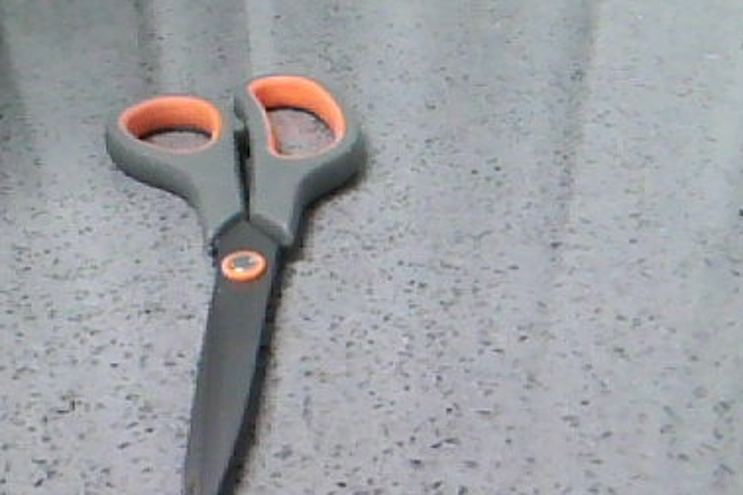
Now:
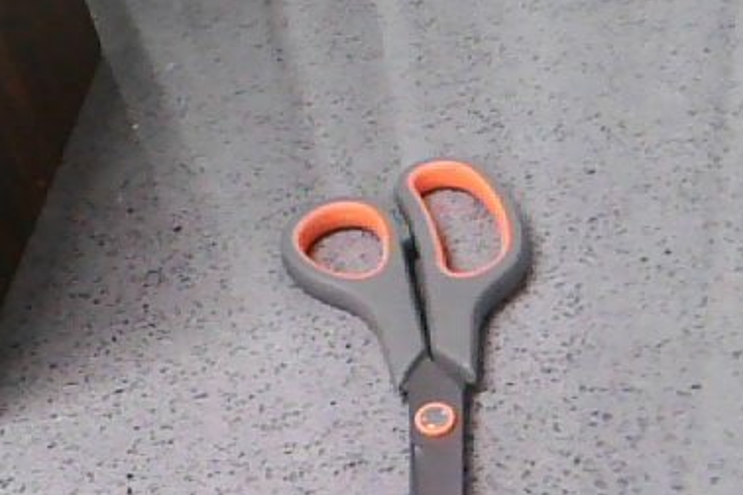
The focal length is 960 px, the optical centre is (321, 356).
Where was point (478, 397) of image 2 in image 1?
[293, 265]
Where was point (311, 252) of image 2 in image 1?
[137, 136]
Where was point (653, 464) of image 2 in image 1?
[463, 324]
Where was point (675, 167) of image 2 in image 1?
[512, 110]
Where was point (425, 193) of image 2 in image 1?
[266, 109]
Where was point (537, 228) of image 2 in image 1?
[374, 143]
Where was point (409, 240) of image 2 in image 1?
[242, 131]
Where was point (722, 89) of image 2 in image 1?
[561, 60]
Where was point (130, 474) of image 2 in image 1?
out of view
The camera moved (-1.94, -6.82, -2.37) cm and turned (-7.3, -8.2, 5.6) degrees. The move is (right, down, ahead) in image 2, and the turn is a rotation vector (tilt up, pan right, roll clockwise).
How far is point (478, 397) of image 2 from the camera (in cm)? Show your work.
Same point in image 1: (293, 265)
Lens distortion: small
Without the rotation = (293, 265) rotated by (7.3, 8.2, -5.6) degrees = (417, 135)
Parallax in y = 135 - 397 = -262 px
Pixels from centre = 135 - 356 = -221 px
Depth = (focal length × move down - pixels from centre × move ahead) / parallax = (960 × (-6.82) - (-221) × (-2.37)) / (-262) = (-6547.2 - 523.77) / (-262) = -7070.97 / (-262) = 27.0 cm
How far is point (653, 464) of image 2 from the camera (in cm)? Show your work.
Same point in image 1: (463, 324)
Lens distortion: small
Without the rotation = (463, 324) rotated by (7.3, 8.2, -5.6) degrees = (600, 176)
Parallax in y = 176 - 464 = -288 px
Pixels from centre = 176 - 356 = -180 px
Depth = (focal length × move down - pixels from centre × move ahead) / parallax = (960 × (-6.82) - (-180) × (-2.37)) / (-288) = (-6547.2 - 426.6) / (-288) = -6973.8 / (-288) = 24.2 cm
